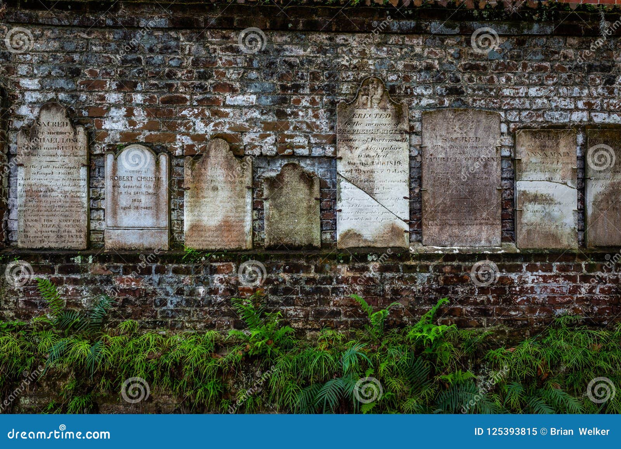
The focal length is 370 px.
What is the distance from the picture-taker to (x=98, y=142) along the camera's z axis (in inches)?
151

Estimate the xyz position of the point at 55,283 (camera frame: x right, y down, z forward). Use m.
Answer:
(-2.64, 0.61, 3.82)

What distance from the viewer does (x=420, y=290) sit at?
155 inches

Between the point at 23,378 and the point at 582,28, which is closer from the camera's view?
the point at 23,378

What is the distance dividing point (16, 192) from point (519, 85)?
5461mm

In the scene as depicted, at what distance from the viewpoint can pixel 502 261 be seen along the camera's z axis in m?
3.94

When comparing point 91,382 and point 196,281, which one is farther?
point 196,281

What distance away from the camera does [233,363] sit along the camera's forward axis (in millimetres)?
3305

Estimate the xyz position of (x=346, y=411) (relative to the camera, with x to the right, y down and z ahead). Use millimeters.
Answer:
(303, 1561, 3080)

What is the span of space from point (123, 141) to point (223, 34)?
1538 millimetres

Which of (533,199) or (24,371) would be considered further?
(533,199)

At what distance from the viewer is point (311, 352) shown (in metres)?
3.41

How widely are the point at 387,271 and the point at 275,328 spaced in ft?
4.29

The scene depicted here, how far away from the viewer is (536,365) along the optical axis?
11.1ft

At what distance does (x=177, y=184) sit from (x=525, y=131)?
3.76 m

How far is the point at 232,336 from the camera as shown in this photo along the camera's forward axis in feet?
12.2

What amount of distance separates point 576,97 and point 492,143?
107cm

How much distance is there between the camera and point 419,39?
395 centimetres

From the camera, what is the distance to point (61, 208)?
384 centimetres

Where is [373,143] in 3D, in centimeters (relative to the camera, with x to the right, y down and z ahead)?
(67, -85, 389)

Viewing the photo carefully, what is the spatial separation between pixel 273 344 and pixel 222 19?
3.35m
